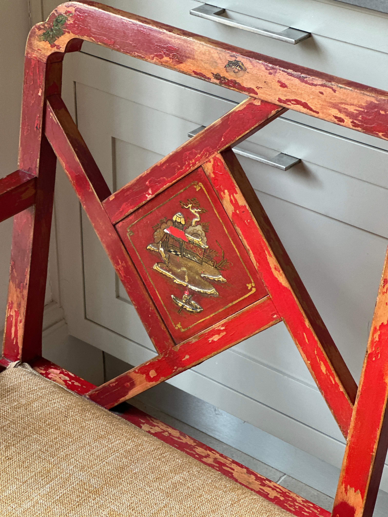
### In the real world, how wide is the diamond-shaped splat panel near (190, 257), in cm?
I'd estimate 12.1 cm.

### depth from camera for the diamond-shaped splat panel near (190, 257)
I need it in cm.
104.8 cm.

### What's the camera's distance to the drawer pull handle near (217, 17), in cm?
Somewhere near 116.4 cm.

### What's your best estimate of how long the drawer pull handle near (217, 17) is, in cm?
I'd say 15.0 cm.

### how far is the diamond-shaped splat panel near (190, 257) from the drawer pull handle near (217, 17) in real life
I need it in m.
Roughly 0.335 m in a straight line.

